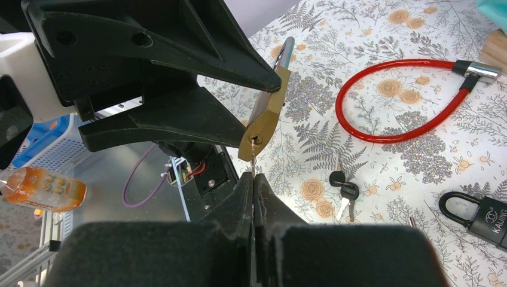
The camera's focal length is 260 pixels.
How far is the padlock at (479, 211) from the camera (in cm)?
34.5
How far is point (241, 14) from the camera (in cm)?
71.0
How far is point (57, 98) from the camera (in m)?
0.165
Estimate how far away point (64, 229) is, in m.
0.685
